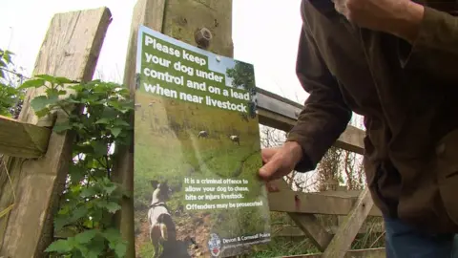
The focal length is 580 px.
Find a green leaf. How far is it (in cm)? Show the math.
Position in the image: (43, 101)
Opposite edges: (31, 105), (58, 98)
Size in pixels = √((58 − 31)² + (105 − 98)²) = 28 px
Actual size ≈ 8.0 cm
Depth = focal length × actual size ÷ size in pixels = 580 × 8.0 ÷ 28 = 165.7 cm
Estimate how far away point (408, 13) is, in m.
1.42
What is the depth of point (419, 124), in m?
1.55
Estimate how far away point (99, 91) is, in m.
1.68
